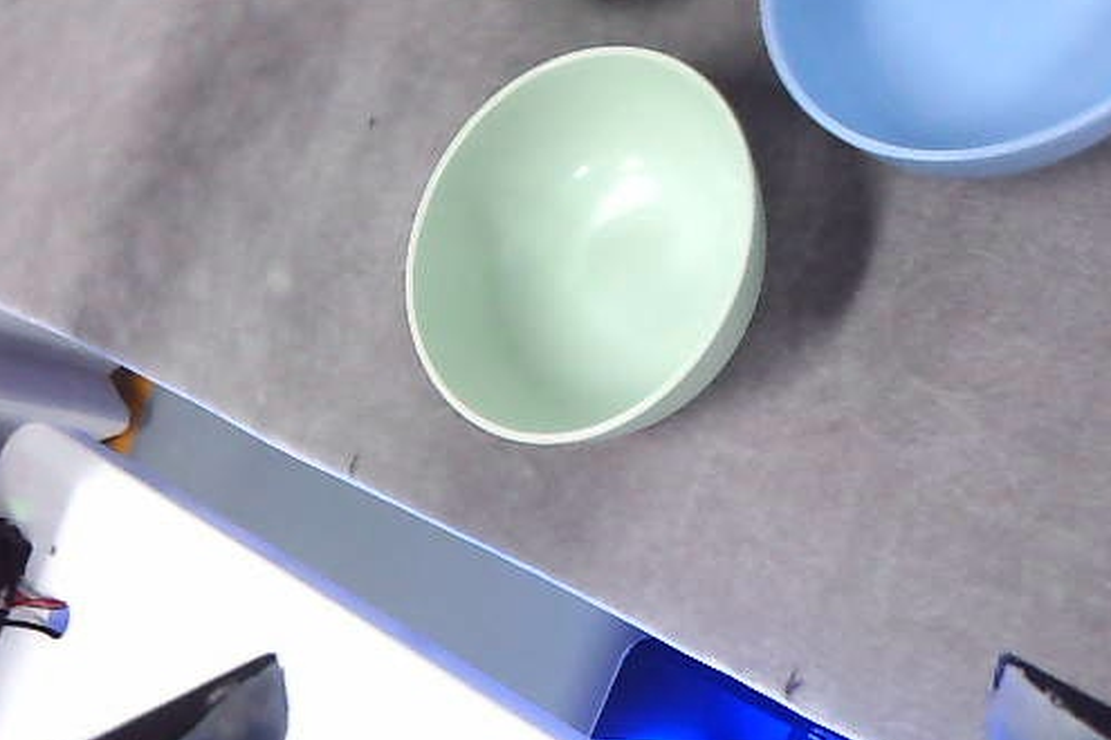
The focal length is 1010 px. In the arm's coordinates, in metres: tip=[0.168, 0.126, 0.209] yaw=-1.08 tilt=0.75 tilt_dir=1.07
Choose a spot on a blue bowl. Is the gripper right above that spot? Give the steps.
Blue bowl: pixel (948, 61)
Where the gripper would land: (938, 714)
Error right in the picture ≈ 0.018 m
Error up in the picture ≈ 0.209 m
Picture right, in the arm's axes = (cos(yaw), sin(yaw)) = (cos(-1.08), sin(-1.08)) = (0.471, -0.882)
Picture up, in the arm's axes = (-sin(yaw), cos(yaw)) = (0.882, 0.471)
Move = error right * picture right + error up * picture up = 0.018 * (0.471, -0.882) + 0.209 * (0.882, 0.471) = (0.193, 0.083) m
Goal = tip + move = (0.168, 0.126) + (0.193, 0.083) = (0.361, 0.209) m
Distance to move = sqrt(0.193^2 + 0.083^2) = 0.210 m
Lined up (within 0.02 m)? 0.210 >= 0.02, so no
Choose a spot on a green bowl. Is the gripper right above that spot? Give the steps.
Green bowl: pixel (589, 247)
Where the gripper would land: (938, 714)
Error right in the picture ≈ -0.122 m
Error up in the picture ≈ 0.177 m
Picture right, in the arm's axes = (cos(yaw), sin(yaw)) = (cos(-1.08), sin(-1.08)) = (0.471, -0.882)
Picture up, in the arm's axes = (-sin(yaw), cos(yaw)) = (0.882, 0.471)
Move = error right * picture right + error up * picture up = -0.122 * (0.471, -0.882) + 0.177 * (0.882, 0.471) = (0.099, 0.191) m
Goal = tip + move = (0.168, 0.126) + (0.099, 0.191) = (0.267, 0.317) m
Distance to move = sqrt(0.099^2 + 0.191^2) = 0.215 m
Lined up (within 0.02 m)? 0.215 >= 0.02, so no
